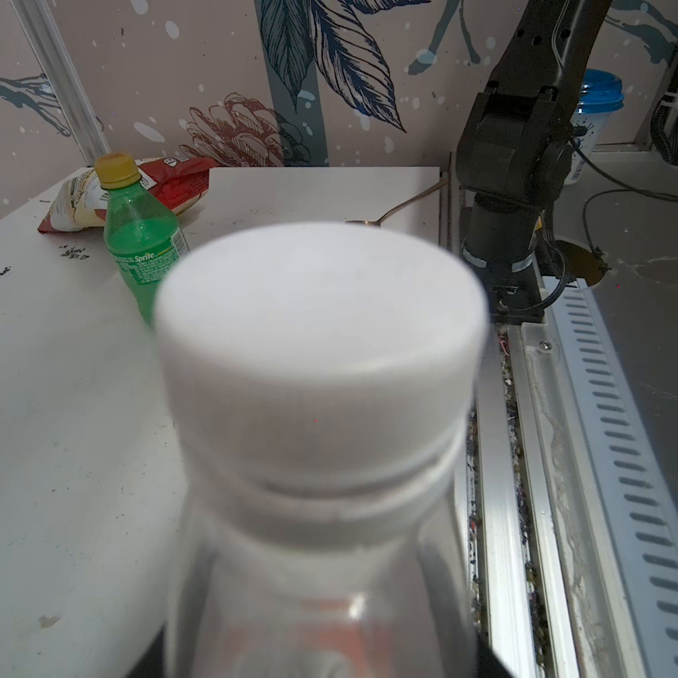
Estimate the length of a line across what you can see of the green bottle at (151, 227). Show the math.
Physical span ~ 6.2 cm
Edge pixels: (108, 249), (176, 215)
Span in pixels = sqrt((176 - 108)**2 + (249 - 215)**2) = 76 px
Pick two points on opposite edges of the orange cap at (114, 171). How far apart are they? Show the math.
Physical span ~ 3.1 cm
Edge pixels: (98, 178), (136, 163)
Span in pixels = sqrt((136 - 98)**2 + (178 - 163)**2) = 41 px
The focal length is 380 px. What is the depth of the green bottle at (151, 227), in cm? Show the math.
Depth = focal length * physical span / span in pixels = 380 * 6.2 / 76 = 31.0 cm
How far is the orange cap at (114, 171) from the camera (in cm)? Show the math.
Depth = focal length * physical span / span in pixels = 380 * 3.1 / 41 = 28.7 cm
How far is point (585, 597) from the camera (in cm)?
20.9
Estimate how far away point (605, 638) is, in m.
0.196
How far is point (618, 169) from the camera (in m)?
0.540
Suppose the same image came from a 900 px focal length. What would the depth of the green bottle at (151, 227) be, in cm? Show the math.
Depth = focal length * physical span / span in pixels = 900 * 6.2 / 76 = 73.4 cm
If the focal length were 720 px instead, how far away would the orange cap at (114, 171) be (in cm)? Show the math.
Depth = focal length * physical span / span in pixels = 720 * 3.1 / 41 = 54.4 cm
